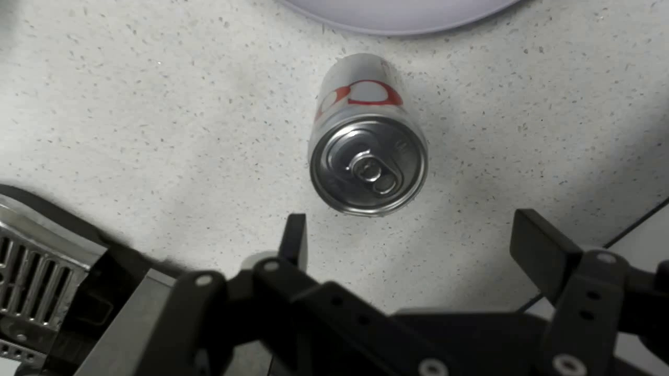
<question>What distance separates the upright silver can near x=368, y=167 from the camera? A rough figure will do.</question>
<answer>Close to 17 centimetres.</answer>
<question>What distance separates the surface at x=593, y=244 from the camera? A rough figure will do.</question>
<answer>Close to 33 centimetres.</answer>
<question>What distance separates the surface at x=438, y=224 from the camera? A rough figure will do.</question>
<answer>Close to 32 centimetres.</answer>
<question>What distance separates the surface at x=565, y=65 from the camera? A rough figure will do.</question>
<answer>Close to 25 centimetres.</answer>
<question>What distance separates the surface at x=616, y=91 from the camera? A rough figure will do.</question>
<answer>Close to 26 centimetres.</answer>
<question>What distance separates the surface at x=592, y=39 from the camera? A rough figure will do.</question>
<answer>Close to 24 centimetres.</answer>
